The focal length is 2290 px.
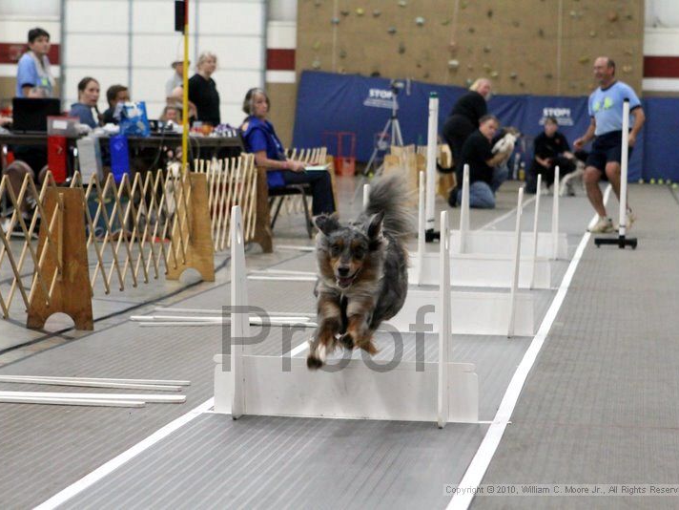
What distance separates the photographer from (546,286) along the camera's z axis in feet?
50.4

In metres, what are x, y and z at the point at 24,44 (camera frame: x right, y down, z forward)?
(-6.49, -4.33, 47.11)

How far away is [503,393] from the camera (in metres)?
9.32

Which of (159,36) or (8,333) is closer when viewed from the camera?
(8,333)

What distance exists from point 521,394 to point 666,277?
7820 millimetres

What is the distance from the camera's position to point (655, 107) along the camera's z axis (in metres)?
44.2

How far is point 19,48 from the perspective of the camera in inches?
1854

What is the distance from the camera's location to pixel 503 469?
23.5ft

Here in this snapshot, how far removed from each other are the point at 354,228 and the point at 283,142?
3839 centimetres

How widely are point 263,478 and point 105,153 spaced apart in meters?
13.4

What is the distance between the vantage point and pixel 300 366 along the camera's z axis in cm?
846

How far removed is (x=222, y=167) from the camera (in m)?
20.8

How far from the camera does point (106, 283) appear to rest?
14.5 m

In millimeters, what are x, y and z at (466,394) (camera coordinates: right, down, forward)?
(459, 504, 8269)

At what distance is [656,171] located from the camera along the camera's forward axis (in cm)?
4451

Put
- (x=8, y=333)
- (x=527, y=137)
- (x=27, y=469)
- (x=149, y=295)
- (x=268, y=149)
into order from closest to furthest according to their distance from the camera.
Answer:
(x=27, y=469)
(x=8, y=333)
(x=149, y=295)
(x=268, y=149)
(x=527, y=137)

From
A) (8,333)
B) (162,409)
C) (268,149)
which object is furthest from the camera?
(268,149)

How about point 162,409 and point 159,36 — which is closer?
point 162,409

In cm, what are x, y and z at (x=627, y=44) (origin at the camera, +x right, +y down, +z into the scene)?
(570, -416, 4532)

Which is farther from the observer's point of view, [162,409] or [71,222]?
[71,222]

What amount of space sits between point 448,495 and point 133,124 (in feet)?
44.5

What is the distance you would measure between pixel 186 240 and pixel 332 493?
30.5 ft

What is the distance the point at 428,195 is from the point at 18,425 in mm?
10712
